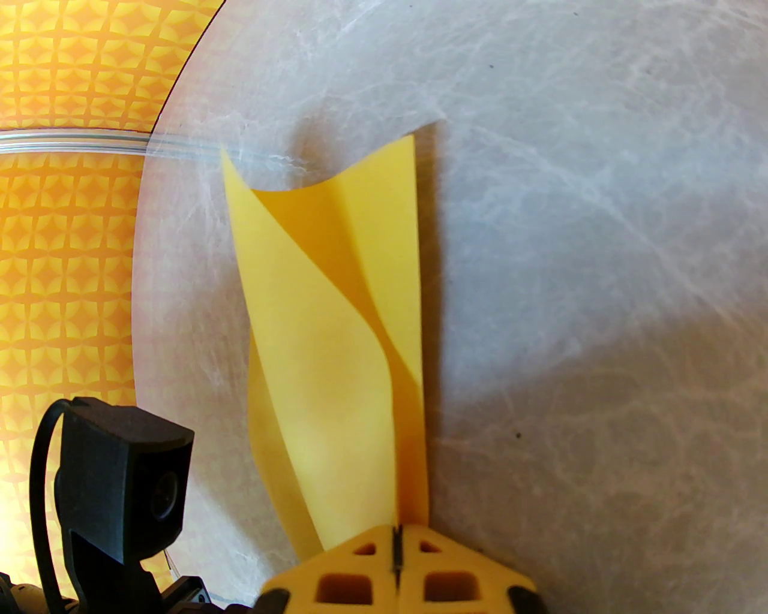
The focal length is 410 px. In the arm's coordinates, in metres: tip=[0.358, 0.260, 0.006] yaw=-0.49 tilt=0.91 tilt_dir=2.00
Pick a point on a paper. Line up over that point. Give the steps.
Paper: at (329, 252)
Spot straight below the gripper: (411, 524)
Offset right in the image ≈ -0.019 m
Offset up in the image ≈ 0.069 m
Image right, in the arm's axes = (cos(yaw), sin(yaw)) = (cos(-0.49), sin(-0.49)) = (0.882, -0.471)
Image up, in the arm's axes = (-sin(yaw), cos(yaw)) = (0.471, 0.882)
Move = offset right · image right + offset up · image up = -0.019 · (0.882, -0.471) + 0.069 · (0.471, 0.882) = (0.016, 0.070) m
New position = tip + move = (0.358, 0.260) + (0.016, 0.070) = (0.374, 0.330) m
Length of the move = √(0.016² + 0.070²) = 0.072 m
Lined up before moving (within 0.02 m)? 0.072 ≥ 0.02, so no
